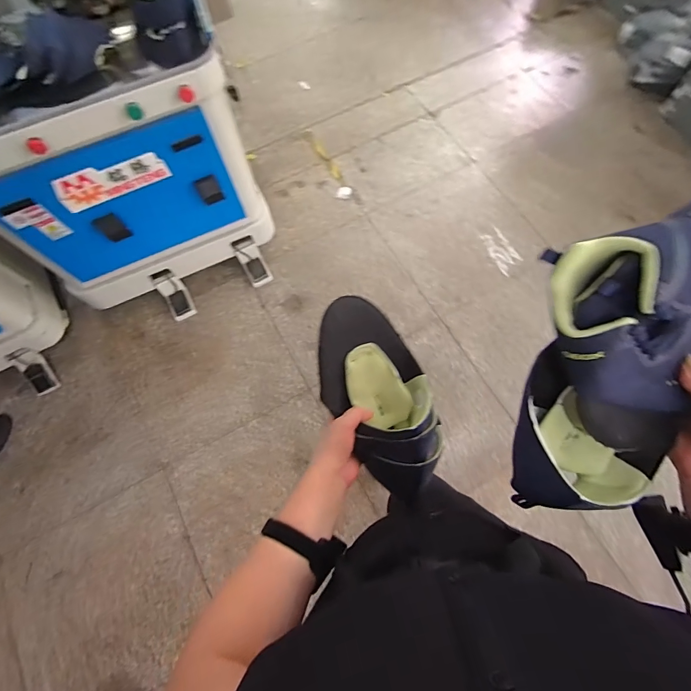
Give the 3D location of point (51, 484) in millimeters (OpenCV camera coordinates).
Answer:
(-1059, 499, 1354)

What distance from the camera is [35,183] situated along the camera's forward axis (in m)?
0.981

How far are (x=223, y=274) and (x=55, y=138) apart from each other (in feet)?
2.603

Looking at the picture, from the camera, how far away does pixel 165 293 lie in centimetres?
154.8

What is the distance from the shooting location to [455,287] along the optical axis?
1.598 m

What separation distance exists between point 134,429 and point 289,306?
0.761 meters

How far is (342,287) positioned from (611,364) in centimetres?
132.2

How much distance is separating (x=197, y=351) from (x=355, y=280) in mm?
718

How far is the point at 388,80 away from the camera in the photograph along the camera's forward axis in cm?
214.0

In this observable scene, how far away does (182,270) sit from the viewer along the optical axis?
151.7 cm

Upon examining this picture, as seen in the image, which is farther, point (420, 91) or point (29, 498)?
point (420, 91)

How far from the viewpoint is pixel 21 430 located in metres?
1.436

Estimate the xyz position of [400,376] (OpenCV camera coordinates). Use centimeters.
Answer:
(8.0, 4.5, 54.5)

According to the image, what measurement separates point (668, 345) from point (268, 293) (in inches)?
56.23

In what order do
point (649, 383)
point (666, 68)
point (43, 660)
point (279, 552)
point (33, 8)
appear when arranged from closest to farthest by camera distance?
1. point (649, 383)
2. point (279, 552)
3. point (33, 8)
4. point (43, 660)
5. point (666, 68)

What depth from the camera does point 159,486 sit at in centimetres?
137.0

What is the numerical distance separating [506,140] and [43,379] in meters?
2.341

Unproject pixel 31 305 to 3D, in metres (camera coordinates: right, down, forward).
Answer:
(-1.151, -0.146, 1.381)

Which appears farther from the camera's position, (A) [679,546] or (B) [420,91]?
(B) [420,91]

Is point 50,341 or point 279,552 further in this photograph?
point 50,341

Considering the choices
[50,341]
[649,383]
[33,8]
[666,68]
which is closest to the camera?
[649,383]

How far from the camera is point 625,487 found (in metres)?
0.381

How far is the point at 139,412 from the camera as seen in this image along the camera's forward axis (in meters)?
1.452
